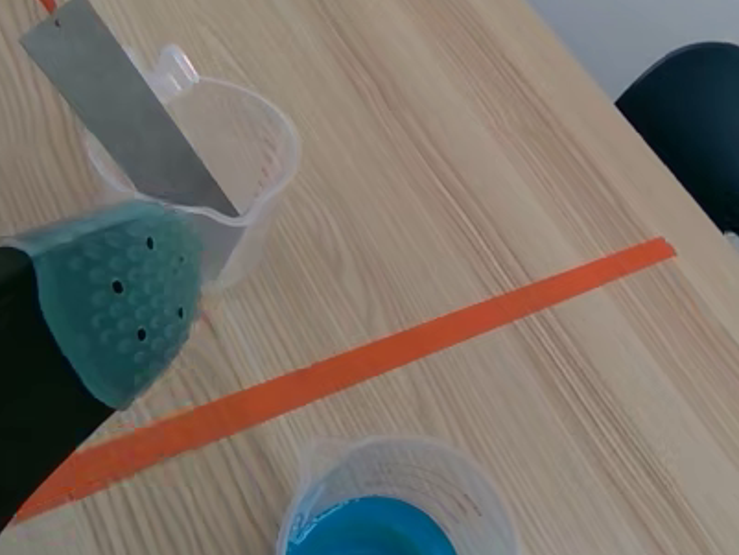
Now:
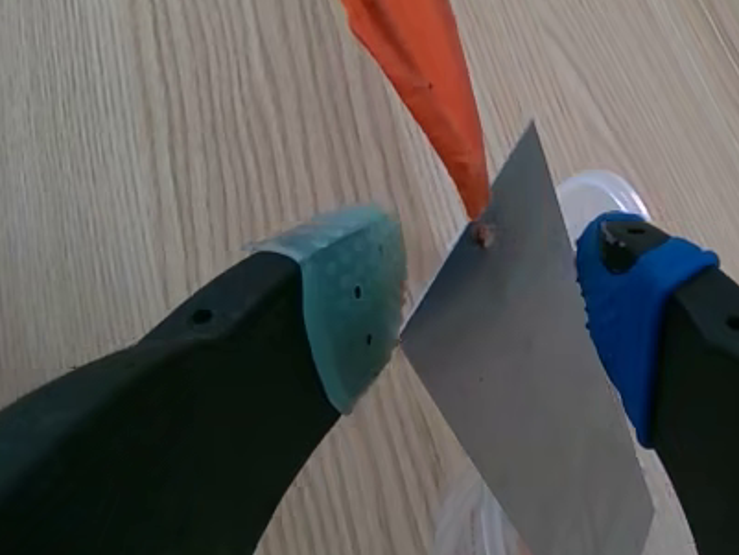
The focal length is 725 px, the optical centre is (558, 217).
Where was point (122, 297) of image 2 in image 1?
out of view
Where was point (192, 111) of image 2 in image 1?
out of view
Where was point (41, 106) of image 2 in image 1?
out of view
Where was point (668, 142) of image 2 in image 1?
[277, 70]
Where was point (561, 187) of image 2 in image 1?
[201, 93]
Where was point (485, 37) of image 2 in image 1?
[153, 22]
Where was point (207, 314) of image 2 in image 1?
on the gripper
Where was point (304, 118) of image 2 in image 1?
[33, 66]
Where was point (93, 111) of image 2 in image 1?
out of view
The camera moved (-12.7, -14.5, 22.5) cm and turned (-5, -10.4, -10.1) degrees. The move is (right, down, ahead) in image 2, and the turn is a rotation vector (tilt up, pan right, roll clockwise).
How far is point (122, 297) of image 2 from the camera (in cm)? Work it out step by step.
Match in image 1: out of view, so can't triangulate
Estimated depth ≈ 19.7 cm
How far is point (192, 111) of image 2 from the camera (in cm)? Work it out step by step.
Match in image 1: out of view, so can't triangulate
Estimated depth ≈ 23.2 cm
